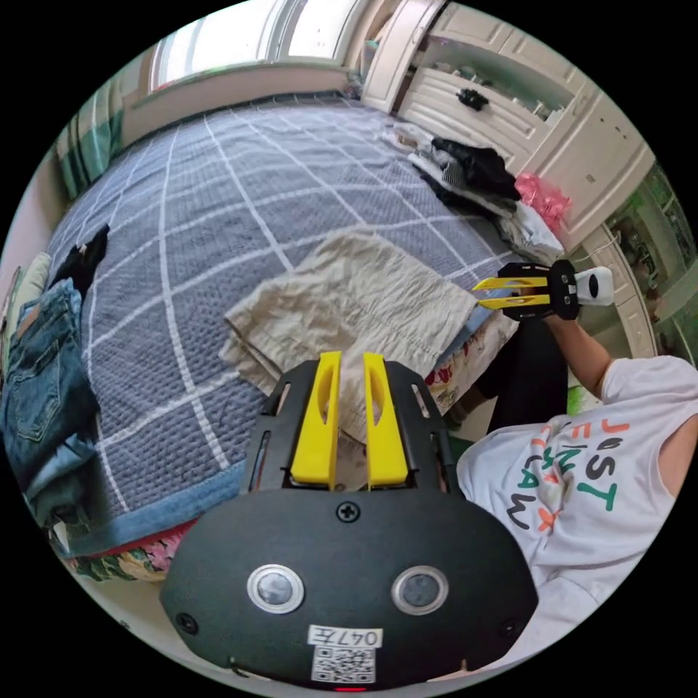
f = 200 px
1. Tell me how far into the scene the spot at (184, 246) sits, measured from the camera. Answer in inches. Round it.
It's roughly 9 inches from the lens.
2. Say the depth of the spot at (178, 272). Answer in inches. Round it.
9 inches or so.
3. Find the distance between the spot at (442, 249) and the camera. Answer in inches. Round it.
The camera is 15 inches from the spot at (442, 249).
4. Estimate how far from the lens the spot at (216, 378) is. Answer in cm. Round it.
Somewhere near 20 centimeters.
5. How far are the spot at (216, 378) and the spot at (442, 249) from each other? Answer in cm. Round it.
Roughly 46 centimeters.
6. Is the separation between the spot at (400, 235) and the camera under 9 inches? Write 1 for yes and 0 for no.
0
